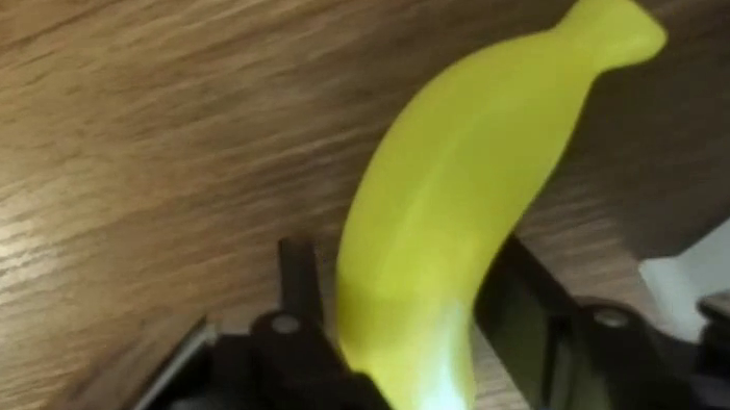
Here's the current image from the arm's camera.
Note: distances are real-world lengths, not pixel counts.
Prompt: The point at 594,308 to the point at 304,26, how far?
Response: About 7.8 centimetres

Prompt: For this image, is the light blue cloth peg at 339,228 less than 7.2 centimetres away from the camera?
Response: Not in frame

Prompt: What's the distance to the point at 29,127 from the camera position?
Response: About 17.0 centimetres

